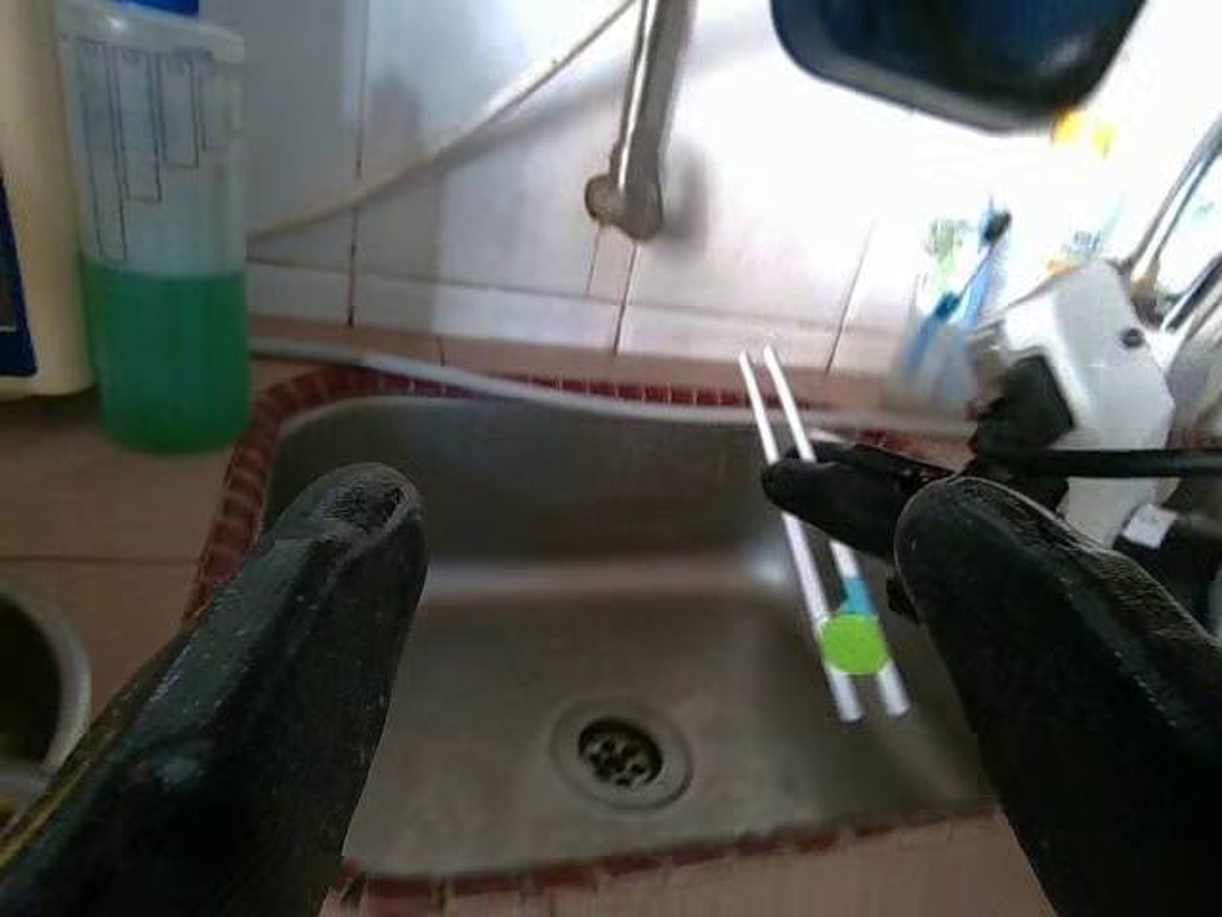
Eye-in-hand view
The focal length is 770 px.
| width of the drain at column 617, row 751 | 8.2 cm. |
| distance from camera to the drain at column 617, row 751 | 45.0 cm. |
